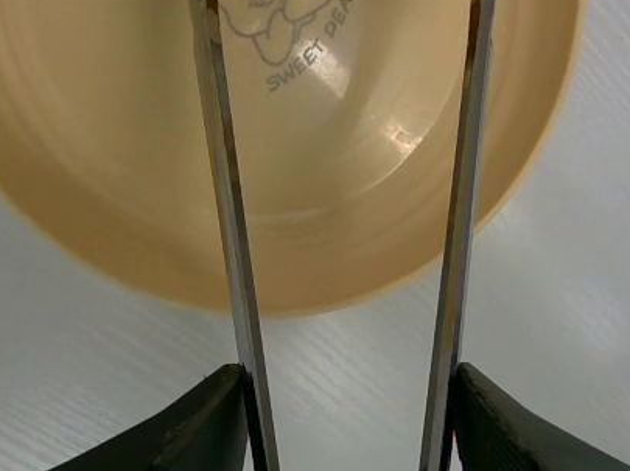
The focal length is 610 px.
The yellow plate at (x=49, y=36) lies ahead of the gripper tips, along the gripper axis, by 10 centimetres.
The arm's lateral step to align the jaws with the yellow plate is 9 centimetres left.
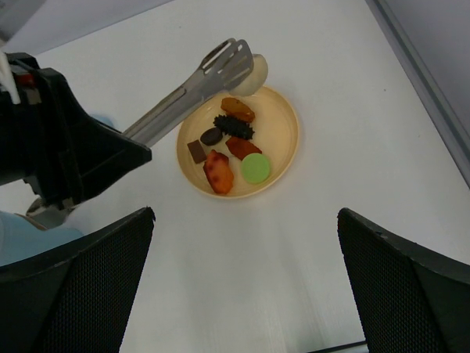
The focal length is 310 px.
The yellow plate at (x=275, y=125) lies ahead of the gripper tips, along the gripper axis, by 29 centimetres.
The arm's lateral step to align the jaws with the yellow plate is 4 centimetres right.
